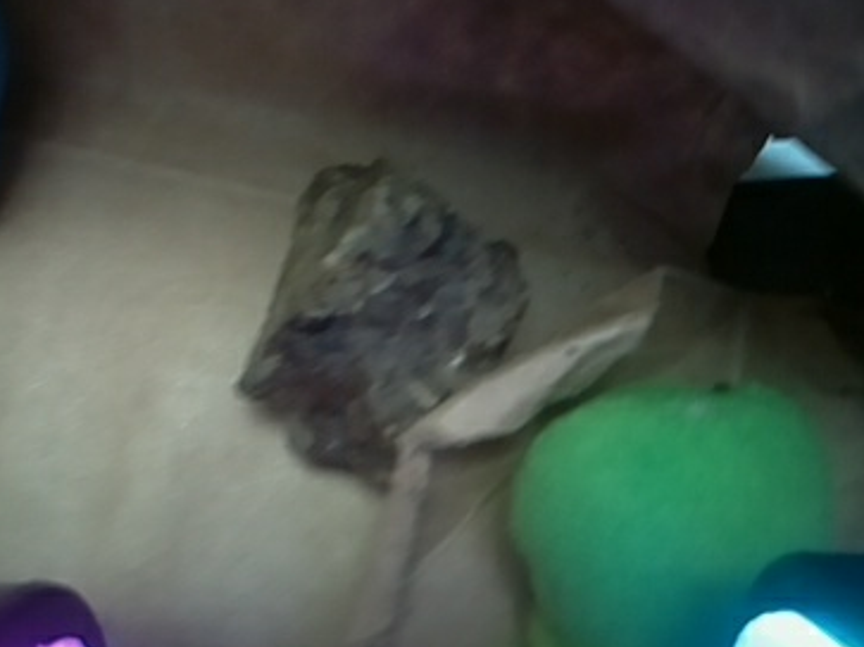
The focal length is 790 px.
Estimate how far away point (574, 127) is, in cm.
11.5
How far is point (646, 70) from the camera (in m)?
0.108
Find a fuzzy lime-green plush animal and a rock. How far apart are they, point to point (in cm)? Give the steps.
Fuzzy lime-green plush animal: at (658, 493), depth ≈ 7.8 cm
Rock: at (398, 303), depth ≈ 8.8 cm
Gap in the image plane ≈ 3.3 cm
Depth gap = 8.8 - 7.8 = 1.0 cm
Straight-line distance = √(gap in the image plane² + depth gap²) = √(3.3² + 1.0²) = 3.4 cm
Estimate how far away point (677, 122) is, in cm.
11.2
